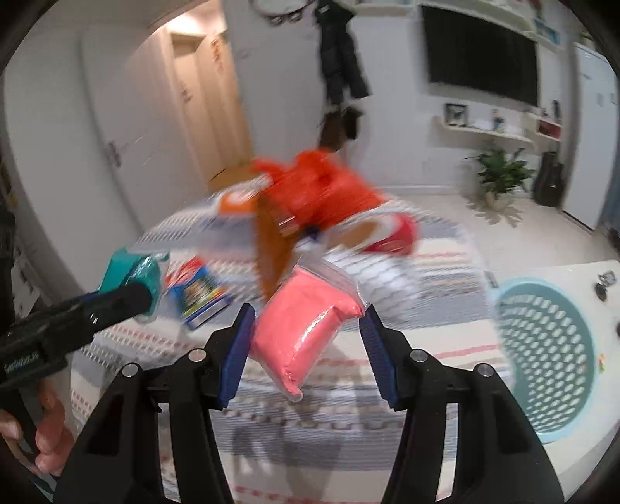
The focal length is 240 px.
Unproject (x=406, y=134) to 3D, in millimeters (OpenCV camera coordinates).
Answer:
(710, -861, 1491)

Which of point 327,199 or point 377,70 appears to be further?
point 377,70

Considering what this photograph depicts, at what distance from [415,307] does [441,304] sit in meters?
0.03

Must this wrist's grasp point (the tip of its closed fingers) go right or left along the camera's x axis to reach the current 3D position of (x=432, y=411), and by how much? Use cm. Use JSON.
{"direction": "right", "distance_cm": 3.1}

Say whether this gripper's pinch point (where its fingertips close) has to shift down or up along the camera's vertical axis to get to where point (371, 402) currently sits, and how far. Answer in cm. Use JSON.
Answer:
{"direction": "down", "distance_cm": 8.0}

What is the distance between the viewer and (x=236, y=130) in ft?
9.81

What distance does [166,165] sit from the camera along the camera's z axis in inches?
66.77

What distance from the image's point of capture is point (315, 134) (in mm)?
1609

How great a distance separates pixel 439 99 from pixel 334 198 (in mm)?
1733

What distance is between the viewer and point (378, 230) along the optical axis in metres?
0.20

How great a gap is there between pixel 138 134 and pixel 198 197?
3.350 ft

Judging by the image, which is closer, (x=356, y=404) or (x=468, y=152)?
(x=356, y=404)

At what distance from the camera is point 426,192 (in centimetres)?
174.2

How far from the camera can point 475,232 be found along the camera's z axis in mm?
1318

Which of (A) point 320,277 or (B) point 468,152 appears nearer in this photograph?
(A) point 320,277

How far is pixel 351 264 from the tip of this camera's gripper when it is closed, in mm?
88

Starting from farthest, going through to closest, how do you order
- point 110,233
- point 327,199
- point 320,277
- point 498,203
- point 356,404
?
point 498,203 > point 110,233 > point 327,199 > point 356,404 > point 320,277

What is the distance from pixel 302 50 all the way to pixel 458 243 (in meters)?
1.66

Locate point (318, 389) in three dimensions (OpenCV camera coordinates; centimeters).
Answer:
(0.8, 11.1, 17.0)

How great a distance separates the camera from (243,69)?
131.8 centimetres

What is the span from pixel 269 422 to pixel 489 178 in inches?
75.16

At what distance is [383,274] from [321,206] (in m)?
0.08

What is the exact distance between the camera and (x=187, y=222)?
0.40 m

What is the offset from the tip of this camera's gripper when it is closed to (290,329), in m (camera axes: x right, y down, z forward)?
(-0.010, -0.002, -0.028)

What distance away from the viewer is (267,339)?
10.0cm

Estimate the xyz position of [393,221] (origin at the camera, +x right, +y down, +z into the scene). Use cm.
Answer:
(7.5, -2.7, 20.0)

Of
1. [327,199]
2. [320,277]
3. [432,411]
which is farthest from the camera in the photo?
[327,199]
